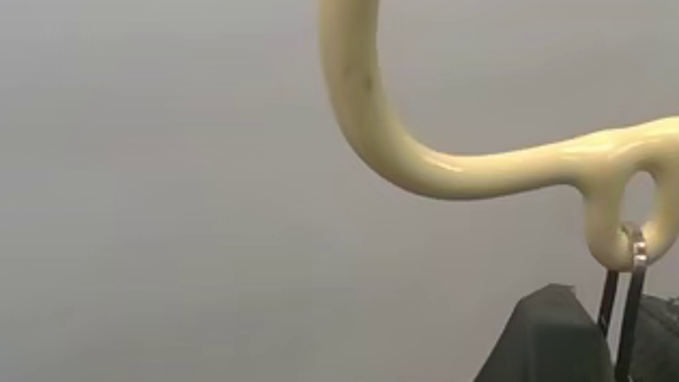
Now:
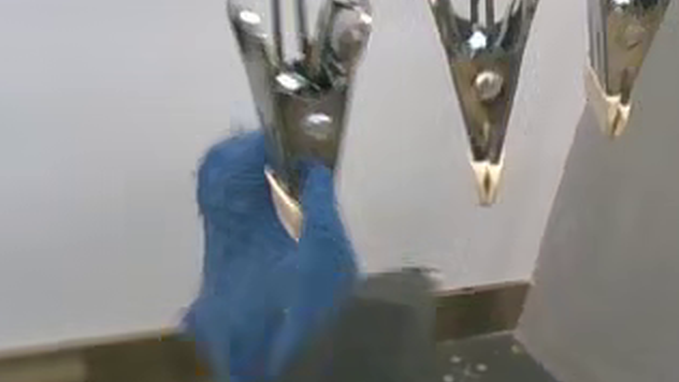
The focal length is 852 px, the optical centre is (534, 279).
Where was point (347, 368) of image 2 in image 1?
on the gripper
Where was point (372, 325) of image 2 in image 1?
on the gripper
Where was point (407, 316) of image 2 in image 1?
on the gripper
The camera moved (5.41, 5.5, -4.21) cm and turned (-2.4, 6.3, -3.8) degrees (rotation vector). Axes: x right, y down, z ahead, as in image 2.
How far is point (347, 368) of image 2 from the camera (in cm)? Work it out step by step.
Same point in image 1: it moves with the camera, so can't triangulate
Estimated depth: about 7.6 cm
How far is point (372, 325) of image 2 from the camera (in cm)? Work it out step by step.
Same point in image 1: it moves with the camera, so can't triangulate
Estimated depth: about 8.3 cm
